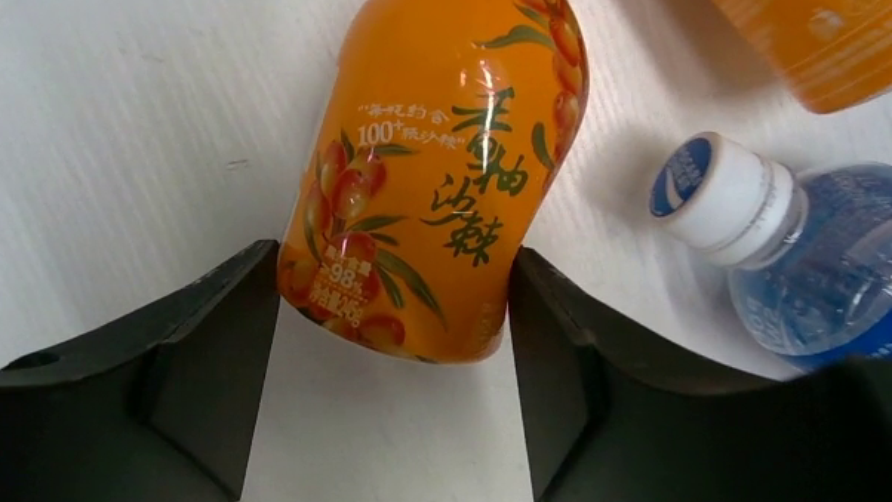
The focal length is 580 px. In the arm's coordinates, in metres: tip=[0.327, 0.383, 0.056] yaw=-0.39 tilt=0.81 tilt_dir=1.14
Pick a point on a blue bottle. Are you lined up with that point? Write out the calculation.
Blue bottle: pixel (805, 264)
Spot straight below the gripper: (393, 262)
Error right in the picture ≈ 0.108 m
Error up in the picture ≈ 0.000 m
Picture right, in the arm's axes = (cos(yaw), sin(yaw)) = (cos(-0.39), sin(-0.39)) = (0.925, -0.380)
Picture up, in the arm's axes = (-sin(yaw), cos(yaw)) = (0.380, 0.925)
Move = error right × picture right + error up × picture up = 0.108 × (0.925, -0.380) + 0.000 × (0.380, 0.925) = (0.100, -0.041) m
New position = tip + move = (0.327, 0.383) + (0.100, -0.041) = (0.427, 0.342) m
Length of the move = √(0.100² + (-0.041)²) = 0.108 m
Lined up (within 0.02 m)? 0.108 ≥ 0.02, so no
